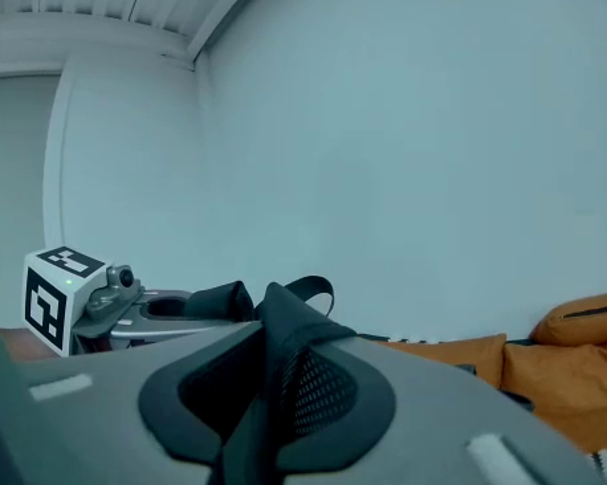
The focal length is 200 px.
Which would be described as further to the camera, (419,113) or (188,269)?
(188,269)

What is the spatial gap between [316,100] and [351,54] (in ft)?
0.830

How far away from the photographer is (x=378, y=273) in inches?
30.09

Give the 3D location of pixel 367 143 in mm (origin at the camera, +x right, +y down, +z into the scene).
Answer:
(252, -372, 706)

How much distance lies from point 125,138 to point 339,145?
1.275 metres

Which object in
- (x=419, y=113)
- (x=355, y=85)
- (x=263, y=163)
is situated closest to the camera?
(x=419, y=113)

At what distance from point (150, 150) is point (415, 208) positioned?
4.827ft

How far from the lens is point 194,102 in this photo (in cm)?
122.0

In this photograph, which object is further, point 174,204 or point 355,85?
point 174,204

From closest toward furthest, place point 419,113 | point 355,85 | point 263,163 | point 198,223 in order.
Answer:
point 419,113 < point 355,85 < point 263,163 < point 198,223

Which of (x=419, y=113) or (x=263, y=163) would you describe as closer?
(x=419, y=113)

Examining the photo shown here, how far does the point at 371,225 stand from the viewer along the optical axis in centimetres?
75.5

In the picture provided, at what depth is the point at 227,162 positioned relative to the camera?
119.9 cm

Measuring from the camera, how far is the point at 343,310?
87.0cm

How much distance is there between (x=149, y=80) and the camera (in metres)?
0.949

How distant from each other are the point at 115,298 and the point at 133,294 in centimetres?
2.7

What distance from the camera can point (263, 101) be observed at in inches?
37.96

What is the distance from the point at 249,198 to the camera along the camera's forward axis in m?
1.121

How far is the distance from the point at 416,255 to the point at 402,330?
303 mm

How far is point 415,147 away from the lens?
611 millimetres

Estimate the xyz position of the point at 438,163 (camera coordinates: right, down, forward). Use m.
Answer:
(0.448, -0.251, 0.579)

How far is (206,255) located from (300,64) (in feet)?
4.045

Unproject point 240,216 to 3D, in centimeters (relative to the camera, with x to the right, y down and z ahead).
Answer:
(-38.8, -16.0, 118.8)
